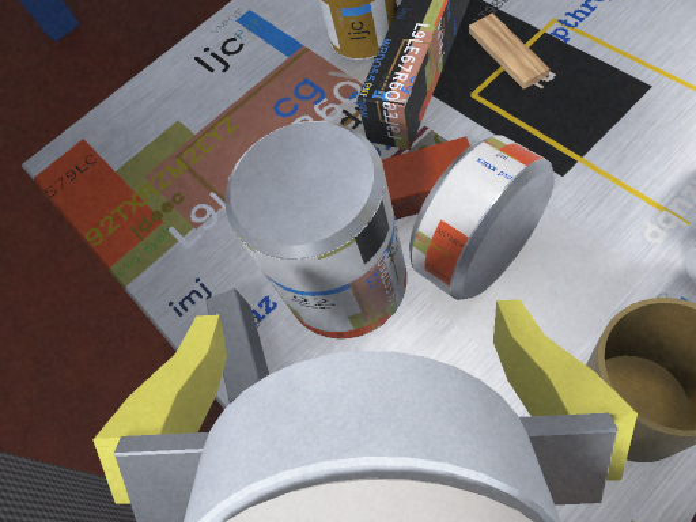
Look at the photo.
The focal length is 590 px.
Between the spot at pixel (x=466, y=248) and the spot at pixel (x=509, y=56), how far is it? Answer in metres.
0.20
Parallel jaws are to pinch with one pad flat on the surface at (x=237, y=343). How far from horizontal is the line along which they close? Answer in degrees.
90
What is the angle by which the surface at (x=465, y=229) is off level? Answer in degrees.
36
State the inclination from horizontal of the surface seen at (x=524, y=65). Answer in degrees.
0
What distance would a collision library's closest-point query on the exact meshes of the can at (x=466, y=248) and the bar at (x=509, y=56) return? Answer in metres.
0.09
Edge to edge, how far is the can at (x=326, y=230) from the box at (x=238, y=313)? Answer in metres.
0.02
